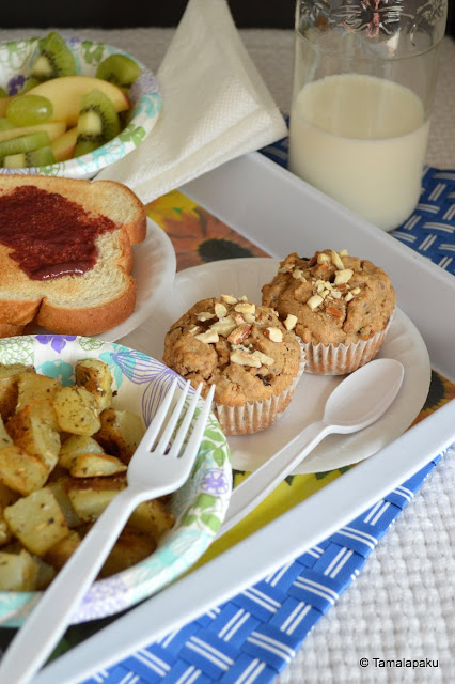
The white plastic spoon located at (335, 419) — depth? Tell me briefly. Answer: I'd estimate 60.6 centimetres.
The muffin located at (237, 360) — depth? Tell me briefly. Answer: I'd estimate 59.5 centimetres.
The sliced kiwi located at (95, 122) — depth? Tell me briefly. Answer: I'd estimate 79.8 centimetres.
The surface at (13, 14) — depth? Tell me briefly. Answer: I'd estimate 110.2 centimetres.
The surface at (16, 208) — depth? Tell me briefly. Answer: I'd estimate 69.9 centimetres.
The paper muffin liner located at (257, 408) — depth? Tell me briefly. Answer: I'd estimate 59.8 centimetres.
